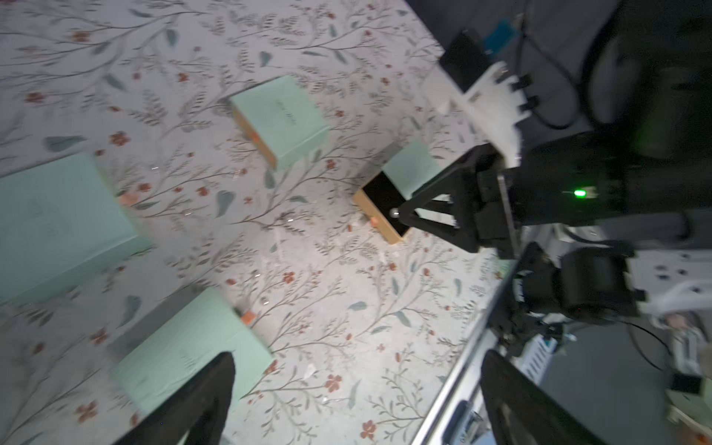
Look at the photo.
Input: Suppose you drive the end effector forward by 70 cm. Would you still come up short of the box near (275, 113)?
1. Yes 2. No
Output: 2
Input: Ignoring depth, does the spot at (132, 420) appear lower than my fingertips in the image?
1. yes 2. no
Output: 1
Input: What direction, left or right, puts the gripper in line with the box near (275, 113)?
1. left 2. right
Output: 1
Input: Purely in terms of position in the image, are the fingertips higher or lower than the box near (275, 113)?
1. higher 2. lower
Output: 2
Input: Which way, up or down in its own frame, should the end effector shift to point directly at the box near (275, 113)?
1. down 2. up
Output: 2
